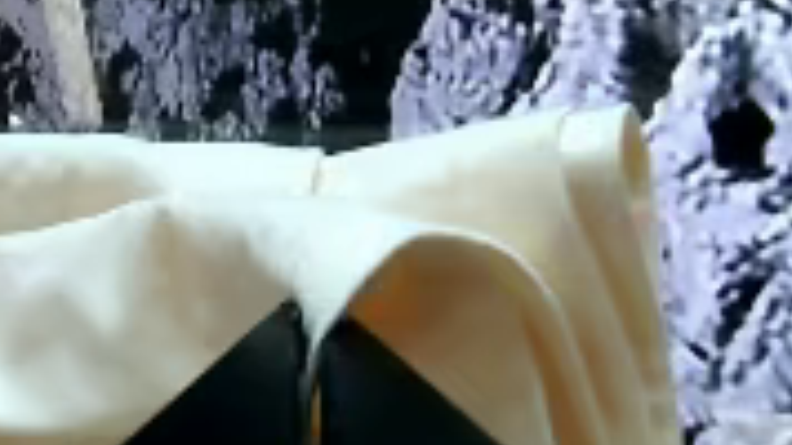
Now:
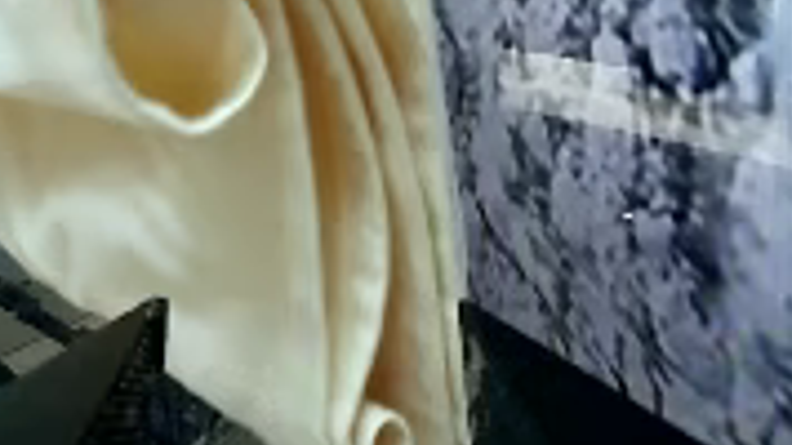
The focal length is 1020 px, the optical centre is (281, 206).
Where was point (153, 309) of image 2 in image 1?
on the gripper
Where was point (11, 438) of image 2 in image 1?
on the gripper
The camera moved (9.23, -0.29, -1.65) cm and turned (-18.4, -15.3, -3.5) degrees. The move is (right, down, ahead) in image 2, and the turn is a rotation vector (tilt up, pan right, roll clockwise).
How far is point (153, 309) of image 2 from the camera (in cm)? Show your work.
Same point in image 1: it moves with the camera, so can't triangulate
Depth by eye ≈ 15.8 cm
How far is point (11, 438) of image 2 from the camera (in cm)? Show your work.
Same point in image 1: it moves with the camera, so can't triangulate
Depth by eye ≈ 11.3 cm
